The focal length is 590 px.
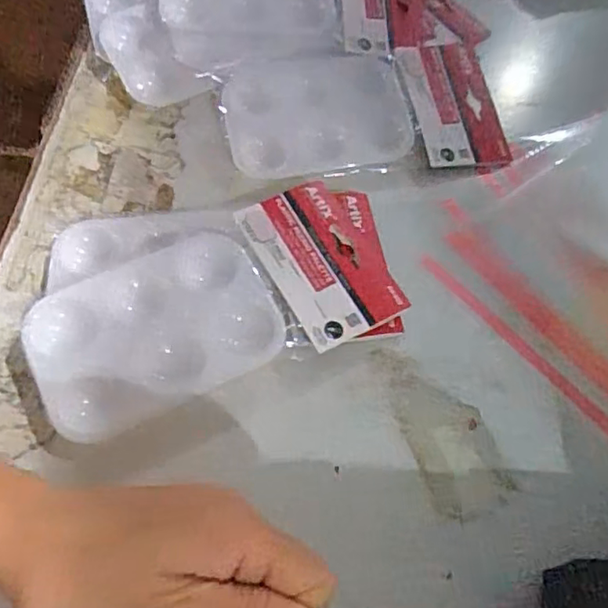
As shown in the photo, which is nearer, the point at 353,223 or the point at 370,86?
the point at 353,223

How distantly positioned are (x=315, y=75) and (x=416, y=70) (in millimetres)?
73

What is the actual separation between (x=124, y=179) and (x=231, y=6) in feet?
0.465

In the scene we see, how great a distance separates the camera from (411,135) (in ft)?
1.297

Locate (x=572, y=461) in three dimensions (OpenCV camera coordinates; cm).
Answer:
(14.0, 8.2, 31.2)

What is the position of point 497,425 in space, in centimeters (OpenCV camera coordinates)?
(10.3, 6.4, 31.9)

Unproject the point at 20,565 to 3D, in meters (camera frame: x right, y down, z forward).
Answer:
(-0.088, 0.081, 0.188)

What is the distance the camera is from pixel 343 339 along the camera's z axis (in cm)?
32.6

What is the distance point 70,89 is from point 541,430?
15.36 inches

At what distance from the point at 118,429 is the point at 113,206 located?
0.156 meters

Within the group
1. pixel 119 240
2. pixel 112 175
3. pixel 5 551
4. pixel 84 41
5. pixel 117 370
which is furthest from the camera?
pixel 84 41

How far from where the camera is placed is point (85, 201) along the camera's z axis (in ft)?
1.239

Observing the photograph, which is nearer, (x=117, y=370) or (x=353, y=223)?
(x=117, y=370)

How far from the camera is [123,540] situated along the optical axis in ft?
0.625

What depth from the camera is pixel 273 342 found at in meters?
0.315

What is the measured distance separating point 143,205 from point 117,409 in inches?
5.59

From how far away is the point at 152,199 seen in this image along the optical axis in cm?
38.2

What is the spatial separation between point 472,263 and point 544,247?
0.182 feet

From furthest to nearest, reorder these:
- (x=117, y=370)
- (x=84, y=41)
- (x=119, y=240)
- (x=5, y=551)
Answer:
(x=84, y=41) → (x=119, y=240) → (x=117, y=370) → (x=5, y=551)

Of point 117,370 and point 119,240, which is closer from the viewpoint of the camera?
point 117,370

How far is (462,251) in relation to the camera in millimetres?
375

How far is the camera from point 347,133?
0.394 m

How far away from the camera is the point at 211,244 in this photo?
33.9cm
